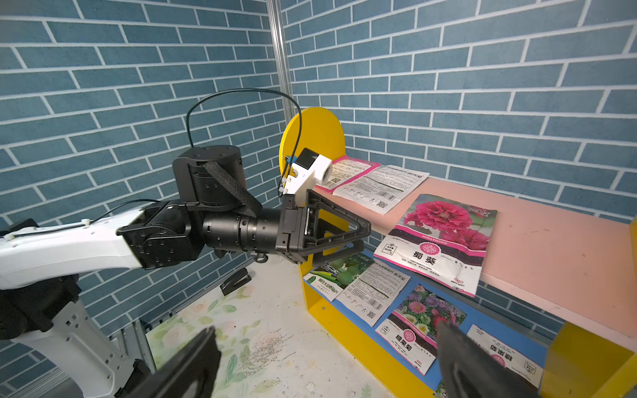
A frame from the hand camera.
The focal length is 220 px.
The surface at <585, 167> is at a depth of 42.5 cm.
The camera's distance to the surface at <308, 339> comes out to 62.6 cm.
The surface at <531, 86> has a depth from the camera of 43.0 cm.
